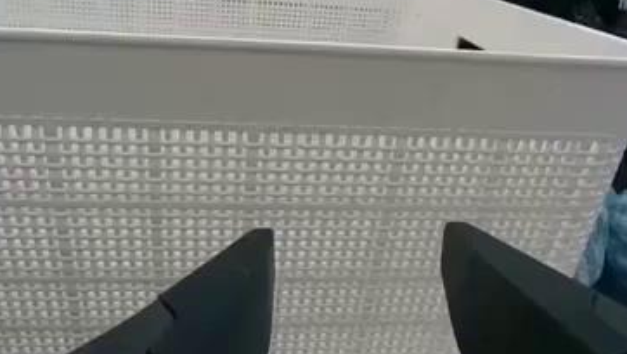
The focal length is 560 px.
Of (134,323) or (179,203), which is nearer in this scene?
(134,323)

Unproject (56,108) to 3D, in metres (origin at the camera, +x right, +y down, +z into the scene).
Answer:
(-0.072, -0.019, 0.156)

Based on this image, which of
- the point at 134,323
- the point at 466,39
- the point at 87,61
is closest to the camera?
the point at 134,323

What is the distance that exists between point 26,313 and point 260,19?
0.996ft

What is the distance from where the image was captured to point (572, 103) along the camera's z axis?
17.2 centimetres

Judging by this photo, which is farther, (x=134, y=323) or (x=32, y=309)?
(x=32, y=309)

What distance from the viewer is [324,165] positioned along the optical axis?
0.174 metres

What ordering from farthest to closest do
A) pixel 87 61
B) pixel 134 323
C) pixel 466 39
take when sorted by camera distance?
pixel 466 39, pixel 87 61, pixel 134 323

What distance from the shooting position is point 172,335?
0.207 feet

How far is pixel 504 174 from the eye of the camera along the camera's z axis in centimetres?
18.1

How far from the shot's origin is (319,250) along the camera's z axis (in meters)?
0.189

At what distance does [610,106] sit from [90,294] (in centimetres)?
17.8

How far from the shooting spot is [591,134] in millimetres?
178

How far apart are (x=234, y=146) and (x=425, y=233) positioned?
70 mm

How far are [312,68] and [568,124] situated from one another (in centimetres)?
8.4

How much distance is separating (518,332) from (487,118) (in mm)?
104

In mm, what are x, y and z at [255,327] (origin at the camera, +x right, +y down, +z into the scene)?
(-8, 22, 82)

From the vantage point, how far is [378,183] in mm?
178

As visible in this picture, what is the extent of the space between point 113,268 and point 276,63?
86 mm

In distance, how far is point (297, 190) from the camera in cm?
17.7

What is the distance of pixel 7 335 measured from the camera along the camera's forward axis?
0.631 ft

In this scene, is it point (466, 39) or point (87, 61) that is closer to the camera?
point (87, 61)

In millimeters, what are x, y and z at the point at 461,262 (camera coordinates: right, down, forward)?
(25, 15, 97)
